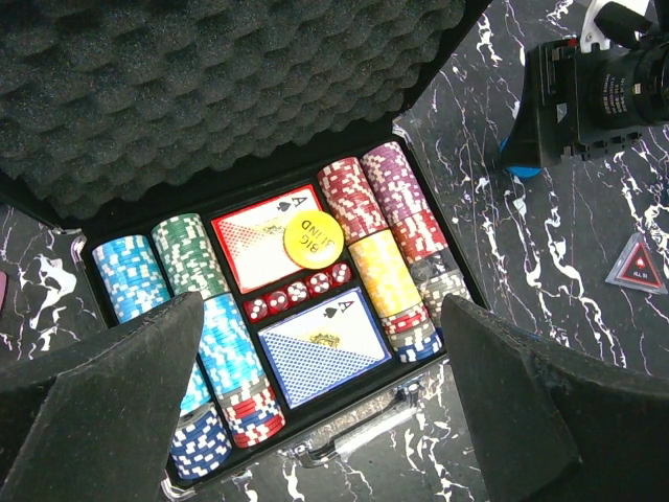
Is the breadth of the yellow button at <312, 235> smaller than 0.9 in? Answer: No
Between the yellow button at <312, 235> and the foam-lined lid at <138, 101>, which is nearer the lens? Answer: Should be the foam-lined lid.
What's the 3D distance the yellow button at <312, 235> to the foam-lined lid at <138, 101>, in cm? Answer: Somewhere around 16.9 cm.
